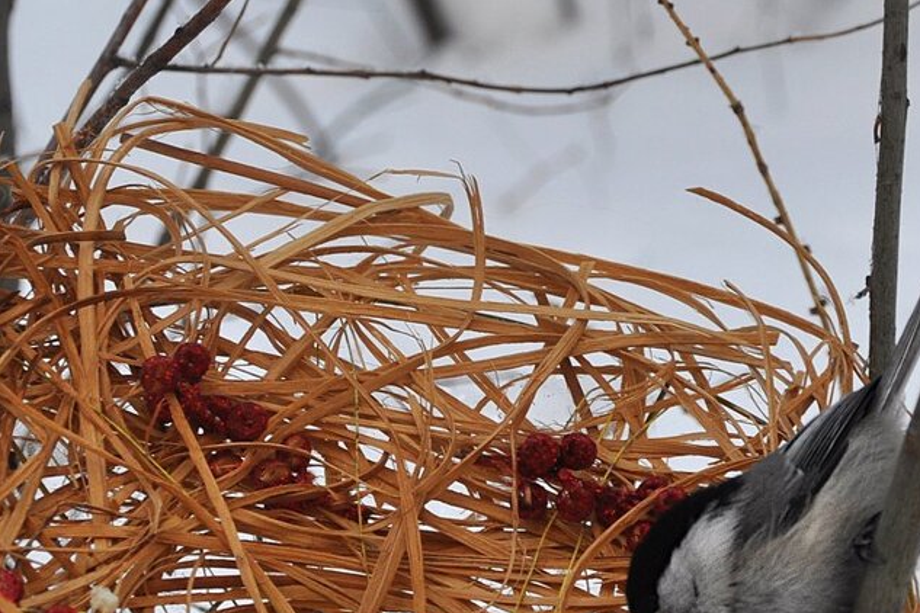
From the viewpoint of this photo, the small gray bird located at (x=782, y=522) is 513mm away.
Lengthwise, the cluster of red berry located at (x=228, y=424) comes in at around 58mm.
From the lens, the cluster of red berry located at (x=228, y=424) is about 577mm away.
